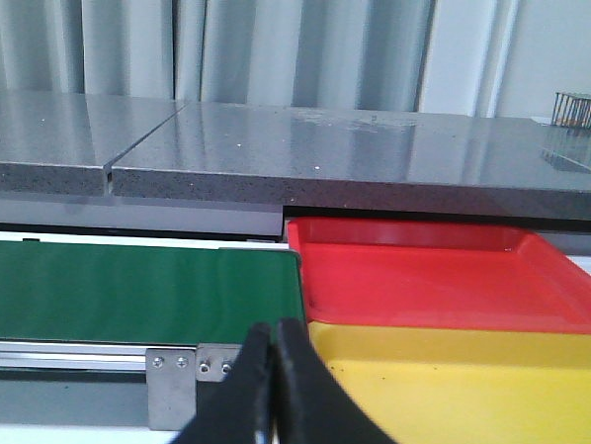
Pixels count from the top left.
Q1. gripper too close to the yellow tray at <490, 402>. which way should it move sideways, left or right?
A1. left

Q2. The green conveyor belt at <25, 291> stays where it is. Does the yellow tray at <490, 402> need to move up or down in the image to get there?
A2. up

Q3. If we want the gripper farther from the green conveyor belt at <25, 291>, do we nudge it right or left?
A3. right

